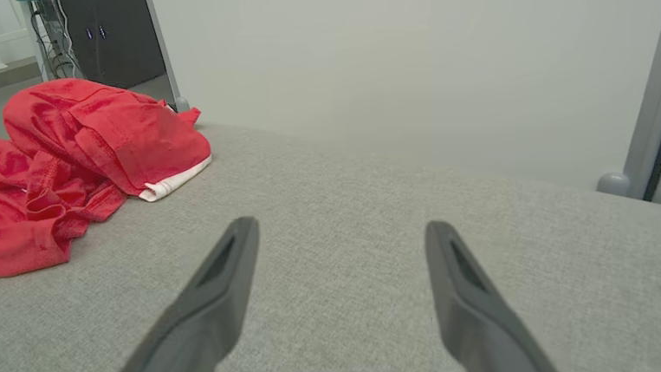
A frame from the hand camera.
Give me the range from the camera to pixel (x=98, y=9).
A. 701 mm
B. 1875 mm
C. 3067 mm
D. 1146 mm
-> B. 1875 mm
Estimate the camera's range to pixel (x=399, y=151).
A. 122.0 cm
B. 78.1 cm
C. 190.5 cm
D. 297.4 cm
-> B. 78.1 cm
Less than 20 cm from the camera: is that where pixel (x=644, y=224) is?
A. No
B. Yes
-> A. No
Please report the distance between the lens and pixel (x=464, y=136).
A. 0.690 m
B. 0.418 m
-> A. 0.690 m
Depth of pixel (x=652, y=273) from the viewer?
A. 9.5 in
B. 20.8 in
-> A. 9.5 in
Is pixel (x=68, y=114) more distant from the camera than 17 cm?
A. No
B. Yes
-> B. Yes
